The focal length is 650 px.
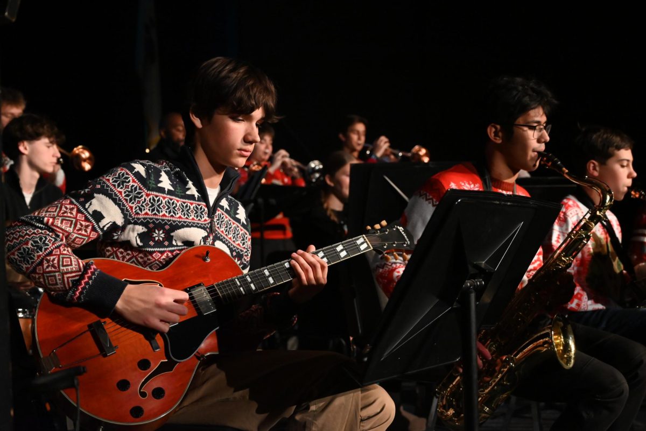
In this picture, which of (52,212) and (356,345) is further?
(356,345)

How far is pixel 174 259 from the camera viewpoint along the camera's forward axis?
2039 millimetres

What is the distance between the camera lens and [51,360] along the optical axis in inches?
71.5

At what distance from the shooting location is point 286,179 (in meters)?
6.52

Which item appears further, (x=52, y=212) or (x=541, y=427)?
(x=541, y=427)

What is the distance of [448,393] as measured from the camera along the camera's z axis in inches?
108

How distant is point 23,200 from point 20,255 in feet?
7.97

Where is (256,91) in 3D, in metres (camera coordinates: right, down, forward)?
(-0.22, -0.42, 2.21)

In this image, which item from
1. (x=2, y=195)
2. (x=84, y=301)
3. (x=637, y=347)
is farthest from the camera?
(x=637, y=347)

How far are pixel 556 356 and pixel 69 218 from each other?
1839 millimetres

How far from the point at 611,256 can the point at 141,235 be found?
7.48 ft

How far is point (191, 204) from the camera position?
213 cm

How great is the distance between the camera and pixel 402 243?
2.24 meters

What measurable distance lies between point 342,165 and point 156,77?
2531mm

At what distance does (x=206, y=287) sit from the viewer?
2041 mm

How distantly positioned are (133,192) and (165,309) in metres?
0.39

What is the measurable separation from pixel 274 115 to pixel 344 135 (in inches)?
170

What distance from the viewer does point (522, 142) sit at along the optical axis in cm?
289

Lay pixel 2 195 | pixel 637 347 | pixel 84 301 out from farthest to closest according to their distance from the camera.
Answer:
pixel 637 347, pixel 84 301, pixel 2 195

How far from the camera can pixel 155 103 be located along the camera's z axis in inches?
257

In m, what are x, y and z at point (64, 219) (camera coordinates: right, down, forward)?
(-0.77, 0.01, 1.93)

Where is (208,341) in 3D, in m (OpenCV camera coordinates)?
(-0.37, 0.40, 2.08)
